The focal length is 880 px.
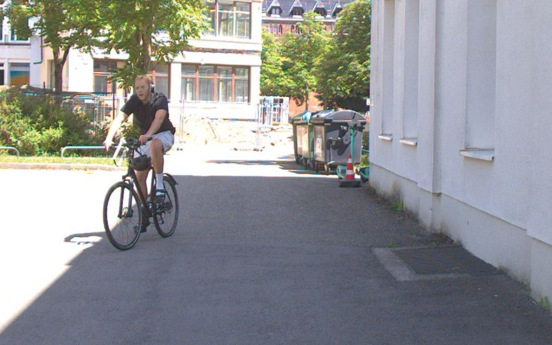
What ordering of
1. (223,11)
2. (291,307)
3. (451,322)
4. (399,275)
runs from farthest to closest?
(223,11) > (399,275) > (291,307) > (451,322)

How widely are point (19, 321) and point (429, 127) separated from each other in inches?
237

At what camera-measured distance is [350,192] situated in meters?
15.8

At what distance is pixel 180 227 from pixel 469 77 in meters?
3.88

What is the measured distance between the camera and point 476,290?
285 inches

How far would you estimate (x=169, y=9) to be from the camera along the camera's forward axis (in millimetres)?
25638

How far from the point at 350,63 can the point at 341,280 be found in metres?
60.2

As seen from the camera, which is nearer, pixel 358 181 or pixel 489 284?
pixel 489 284

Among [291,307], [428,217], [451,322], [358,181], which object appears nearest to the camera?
[451,322]

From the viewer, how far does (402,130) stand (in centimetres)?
1333

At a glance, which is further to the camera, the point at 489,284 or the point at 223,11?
the point at 223,11

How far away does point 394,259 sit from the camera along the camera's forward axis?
29.4 ft

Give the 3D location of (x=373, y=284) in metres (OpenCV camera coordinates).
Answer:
(0.86, 0.93, 7.71)

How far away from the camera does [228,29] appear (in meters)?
63.8

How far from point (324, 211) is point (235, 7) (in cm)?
4746

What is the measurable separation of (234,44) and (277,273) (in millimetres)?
51350

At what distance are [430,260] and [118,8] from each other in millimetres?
24595

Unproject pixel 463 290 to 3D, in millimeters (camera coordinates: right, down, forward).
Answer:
(1567, 936, 7362)

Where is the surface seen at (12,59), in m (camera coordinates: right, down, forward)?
(-17.53, -7.16, 58.66)

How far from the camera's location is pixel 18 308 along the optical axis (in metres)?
6.94

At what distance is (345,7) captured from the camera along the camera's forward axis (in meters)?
72.6

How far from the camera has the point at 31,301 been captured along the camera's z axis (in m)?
7.22

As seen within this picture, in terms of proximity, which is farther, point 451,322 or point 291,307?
point 291,307
